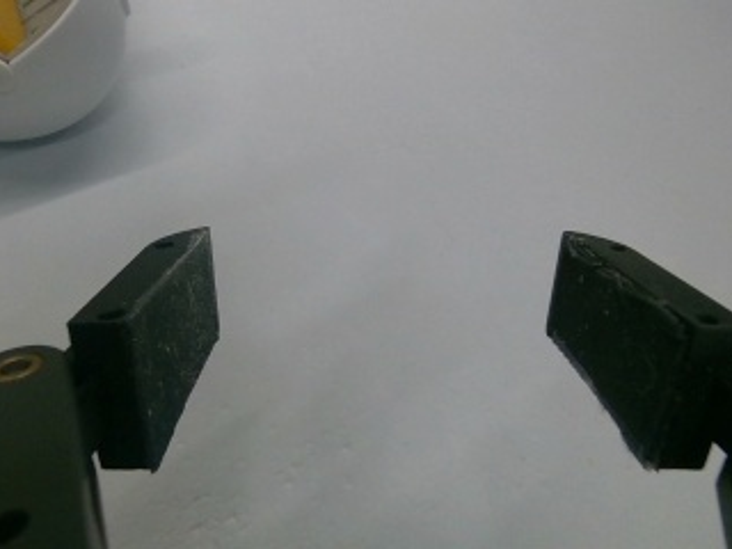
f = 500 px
- what is distance of the point at (248, 154) to the camera
(in millimetres) Tell me briefly.
- Close to 203mm.
- Which sits further from the lens, the point at (707, 488) or the point at (456, 158)? Tell me briefly.
- That would be the point at (456, 158).
- I'd like the distance from the camera to the point at (492, 378). (in millimetres) Tell me briefly.
- Maybe 170mm.
- Let me know the depth of the point at (298, 325). (in millimetres) Tell me briefly.
- Roughly 167mm.
- Now find how far the point at (641, 97) is from the point at (707, 488). (in millimetres) Tell me briefly.
- 206mm or so.
- How far away from the viewer does the point at (85, 92) sit (millimetres)? Tell me briefly.
- Its depth is about 163mm.
- Work out how far the point at (641, 97) is from the camera's viewpoint. (in millimetres) Tell me briefly.
- The point at (641, 97) sits about 277mm away.
